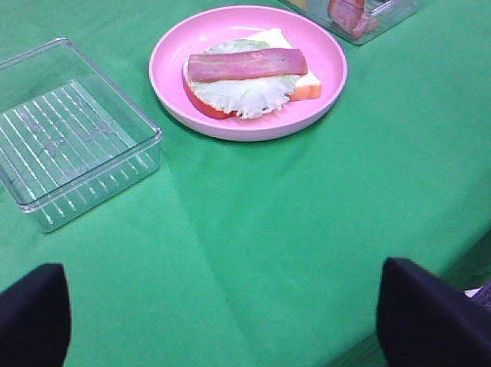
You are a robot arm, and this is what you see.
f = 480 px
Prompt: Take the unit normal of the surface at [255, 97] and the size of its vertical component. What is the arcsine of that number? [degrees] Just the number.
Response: 75

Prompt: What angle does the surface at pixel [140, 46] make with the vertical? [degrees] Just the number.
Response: 90

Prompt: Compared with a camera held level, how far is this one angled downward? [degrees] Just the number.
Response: 52

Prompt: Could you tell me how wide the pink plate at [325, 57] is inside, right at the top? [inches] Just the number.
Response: 7.8

